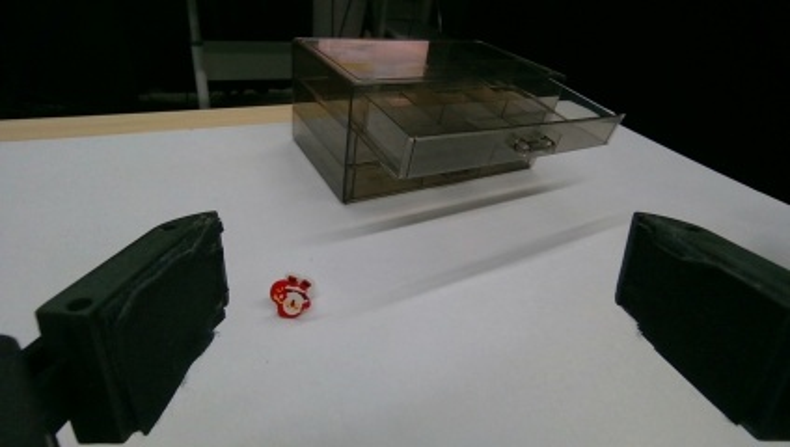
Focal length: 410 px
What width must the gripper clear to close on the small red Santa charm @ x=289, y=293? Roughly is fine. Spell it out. Two centimetres.
